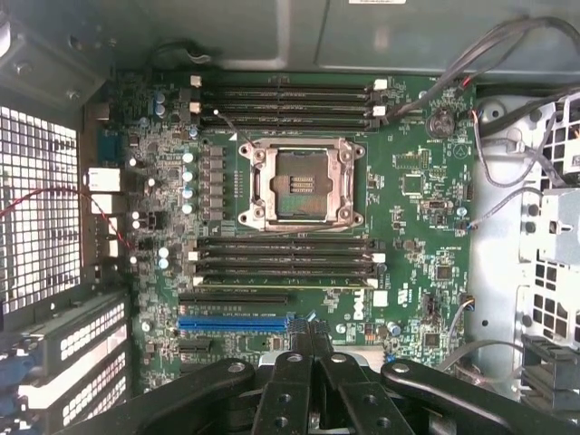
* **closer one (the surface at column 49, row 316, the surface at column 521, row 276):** The surface at column 49, row 316.
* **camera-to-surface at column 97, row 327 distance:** 0.247 metres.
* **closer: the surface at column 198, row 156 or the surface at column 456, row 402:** The surface at column 456, row 402.
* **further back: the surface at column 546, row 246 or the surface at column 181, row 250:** The surface at column 181, row 250.
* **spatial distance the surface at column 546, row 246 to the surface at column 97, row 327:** 0.307 metres.
